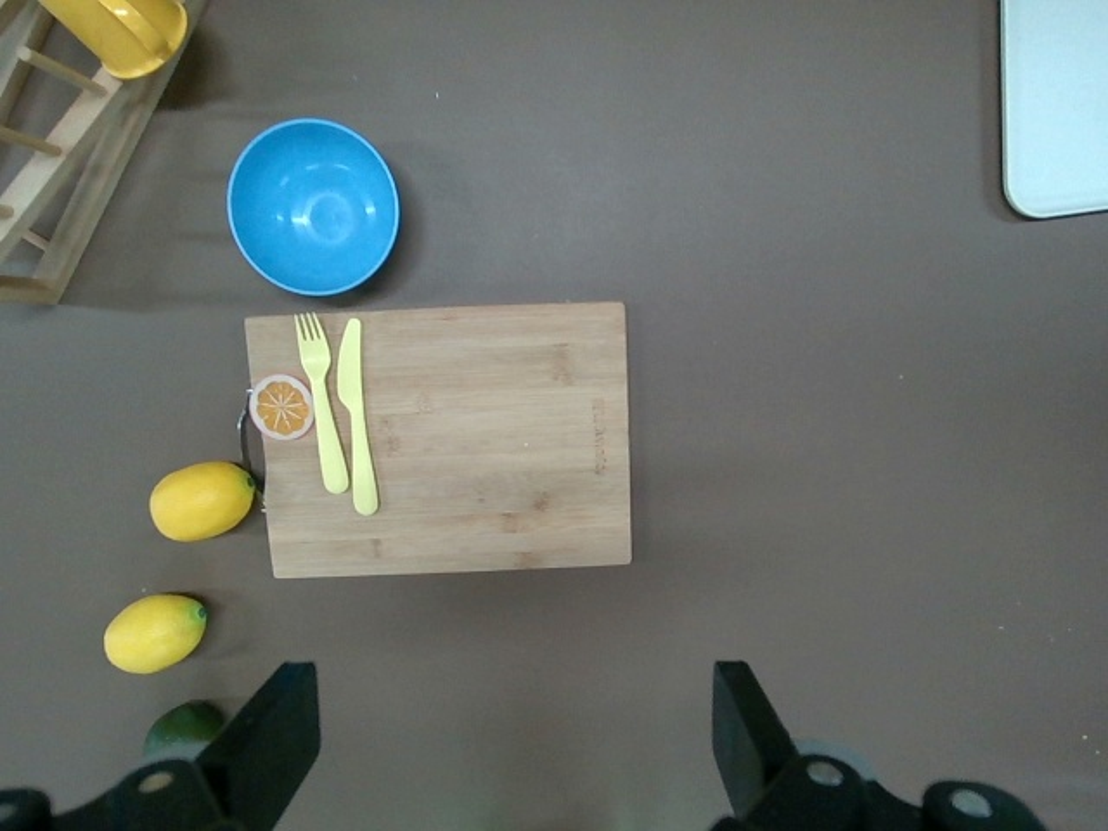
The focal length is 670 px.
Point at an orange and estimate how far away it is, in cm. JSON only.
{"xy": [283, 414], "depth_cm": 58.2}
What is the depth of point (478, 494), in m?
0.605
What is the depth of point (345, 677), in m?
0.640
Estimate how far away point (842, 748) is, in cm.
66.3
